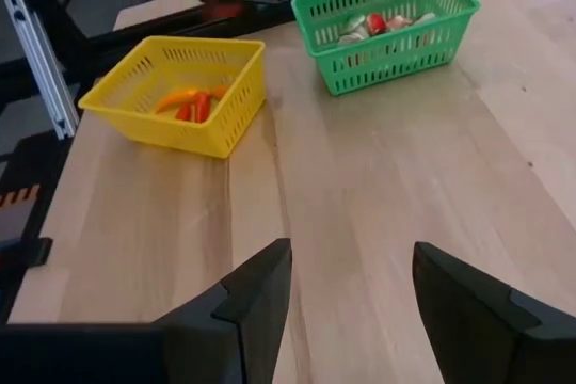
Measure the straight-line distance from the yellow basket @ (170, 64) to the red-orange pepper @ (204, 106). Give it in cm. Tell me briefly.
Looks like 8.4cm.
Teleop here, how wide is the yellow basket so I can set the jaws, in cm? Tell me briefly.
roughly 16.0cm
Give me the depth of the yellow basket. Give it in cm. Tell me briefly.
Around 39.1cm.
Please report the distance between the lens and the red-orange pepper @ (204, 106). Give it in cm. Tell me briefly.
Somewhere near 35.6cm.
